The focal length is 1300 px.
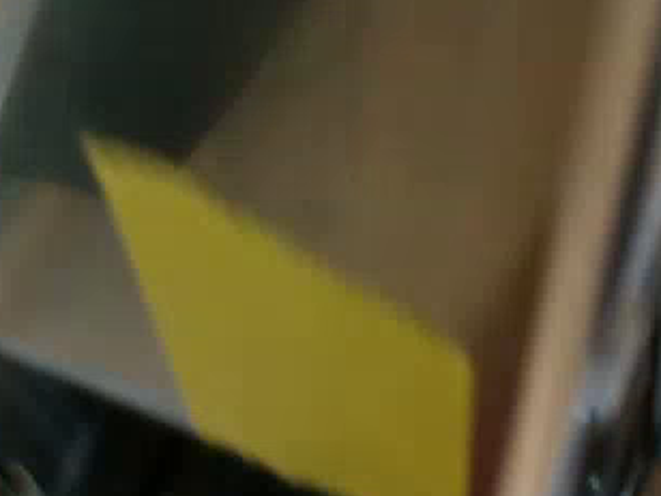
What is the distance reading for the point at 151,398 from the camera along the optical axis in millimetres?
112

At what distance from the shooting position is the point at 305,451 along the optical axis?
0.11 m

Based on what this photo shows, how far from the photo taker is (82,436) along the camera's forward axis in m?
0.29

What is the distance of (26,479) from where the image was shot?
254mm

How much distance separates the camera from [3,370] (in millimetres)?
250

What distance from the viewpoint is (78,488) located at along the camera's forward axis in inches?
11.38

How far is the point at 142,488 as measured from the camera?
28.9 centimetres
